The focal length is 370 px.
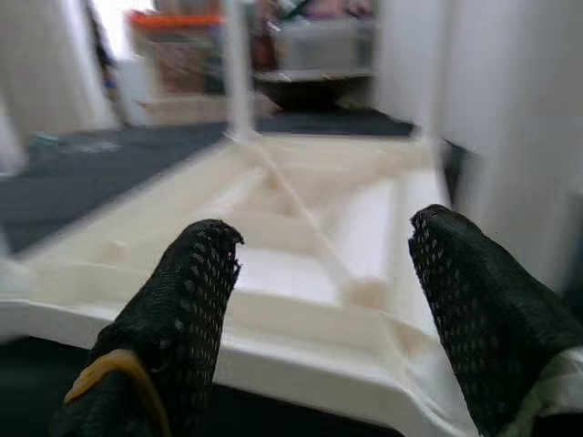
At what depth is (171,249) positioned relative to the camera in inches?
3.25

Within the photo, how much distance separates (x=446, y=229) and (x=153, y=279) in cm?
6.3

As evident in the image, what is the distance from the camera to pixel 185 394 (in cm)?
6.5

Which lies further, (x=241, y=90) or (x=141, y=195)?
(x=241, y=90)

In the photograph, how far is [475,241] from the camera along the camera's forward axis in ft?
0.24

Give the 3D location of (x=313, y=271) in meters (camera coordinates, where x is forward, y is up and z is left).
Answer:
(0.290, -0.045, -0.016)

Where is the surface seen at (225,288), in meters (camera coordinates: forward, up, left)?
(0.090, -0.018, 0.017)

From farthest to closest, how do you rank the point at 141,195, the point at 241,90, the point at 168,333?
the point at 241,90, the point at 141,195, the point at 168,333

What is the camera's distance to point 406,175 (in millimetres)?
479

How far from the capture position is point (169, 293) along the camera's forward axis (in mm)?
66

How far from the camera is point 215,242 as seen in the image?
8.8 cm

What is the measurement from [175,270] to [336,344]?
0.507ft

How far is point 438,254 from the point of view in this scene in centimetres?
8.4

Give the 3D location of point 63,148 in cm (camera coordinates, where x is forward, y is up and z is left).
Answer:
(85.1, 15.4, 53.4)

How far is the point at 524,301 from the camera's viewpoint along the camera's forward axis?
6.0 centimetres

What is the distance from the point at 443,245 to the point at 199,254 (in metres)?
0.05

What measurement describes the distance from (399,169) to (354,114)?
415mm

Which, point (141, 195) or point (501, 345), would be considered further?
point (141, 195)

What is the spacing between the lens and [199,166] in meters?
0.50

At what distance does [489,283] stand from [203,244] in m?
0.06

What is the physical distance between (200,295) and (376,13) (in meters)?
1.08

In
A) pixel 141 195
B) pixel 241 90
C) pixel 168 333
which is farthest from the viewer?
pixel 241 90

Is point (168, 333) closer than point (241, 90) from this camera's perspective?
Yes
